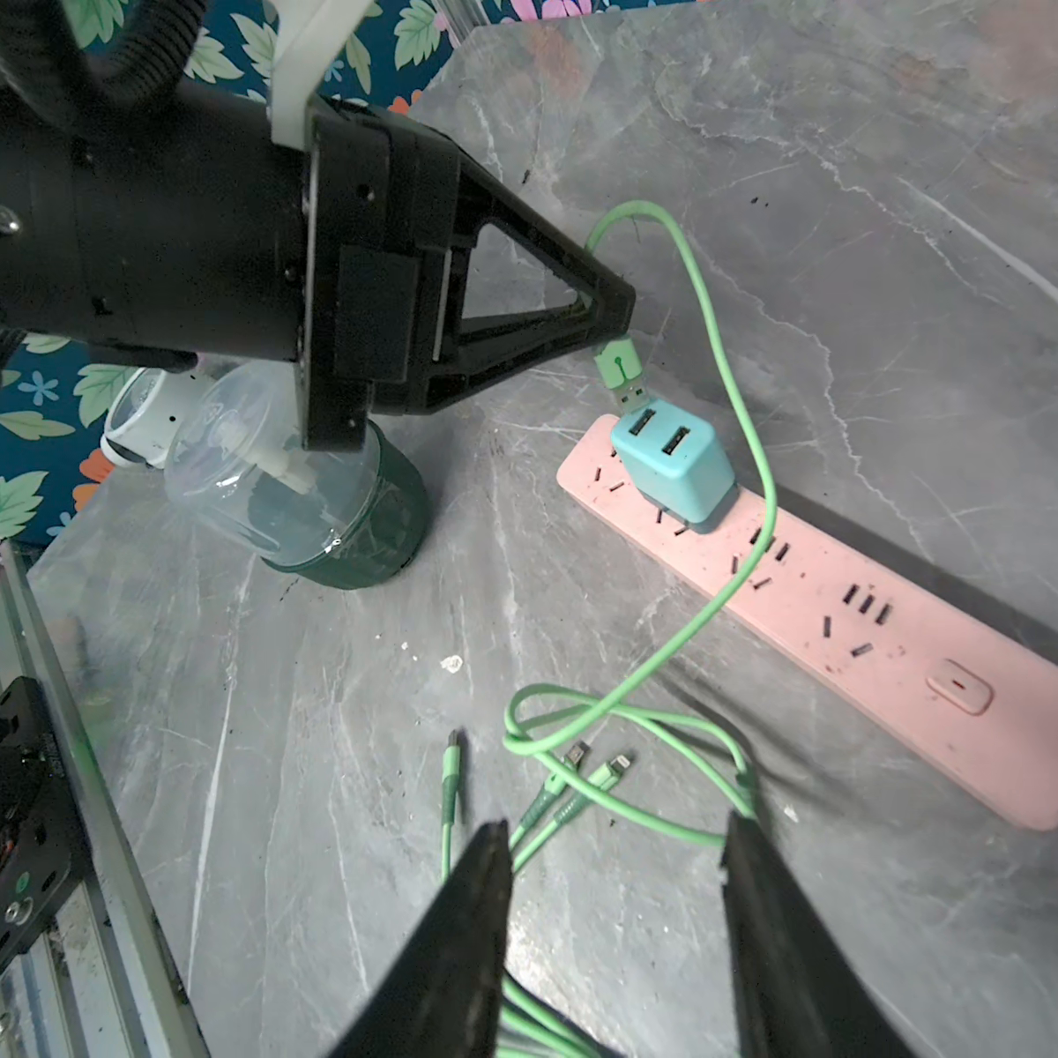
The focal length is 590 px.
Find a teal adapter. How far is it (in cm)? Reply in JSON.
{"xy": [668, 446], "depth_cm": 22.0}
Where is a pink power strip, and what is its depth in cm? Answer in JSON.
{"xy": [1015, 729], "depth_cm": 17.8}
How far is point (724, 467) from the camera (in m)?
0.227
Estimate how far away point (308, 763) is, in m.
0.323
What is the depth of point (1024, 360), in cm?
25.5
